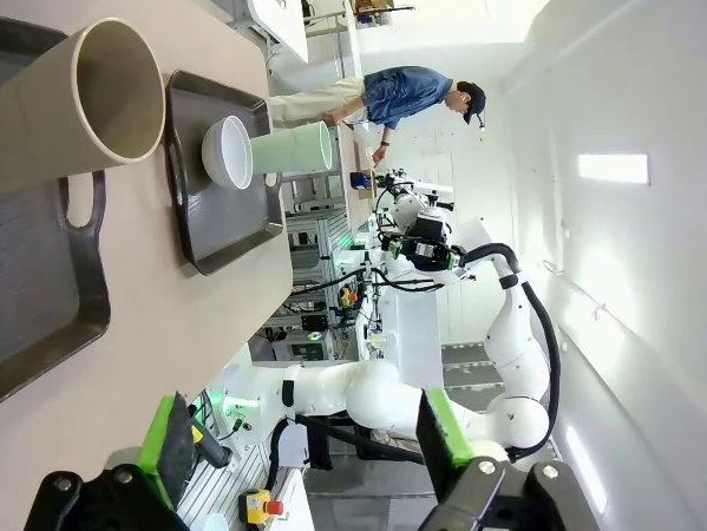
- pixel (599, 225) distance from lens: 3.005 m
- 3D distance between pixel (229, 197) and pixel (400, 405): 0.521 m
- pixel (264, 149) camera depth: 0.726 m
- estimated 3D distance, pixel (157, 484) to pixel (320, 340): 3.135 m
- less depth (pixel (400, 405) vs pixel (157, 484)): Pixel (157, 484)
